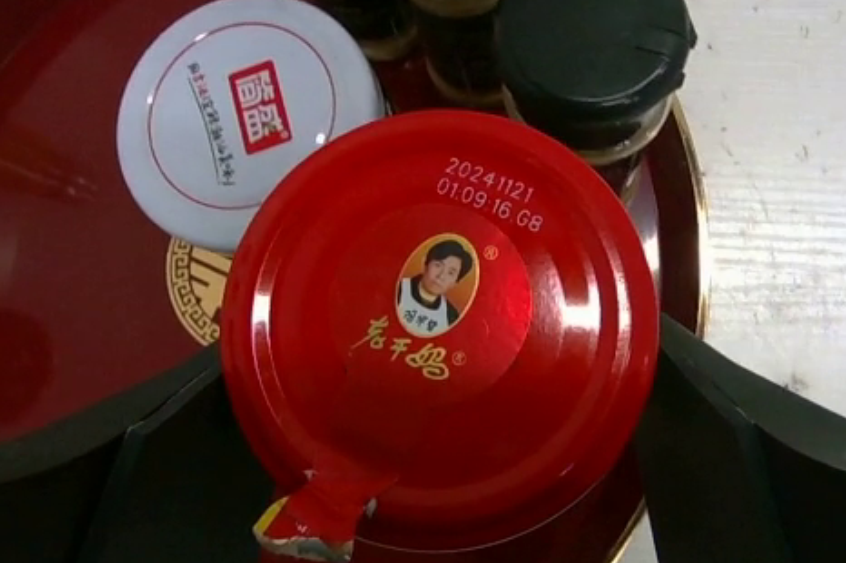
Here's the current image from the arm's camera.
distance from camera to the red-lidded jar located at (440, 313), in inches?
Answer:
4.0 in
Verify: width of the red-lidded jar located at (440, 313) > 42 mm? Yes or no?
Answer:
yes
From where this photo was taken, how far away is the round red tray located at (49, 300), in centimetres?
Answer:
26.0 cm
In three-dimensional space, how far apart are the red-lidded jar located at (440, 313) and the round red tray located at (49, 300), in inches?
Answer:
8.7 in
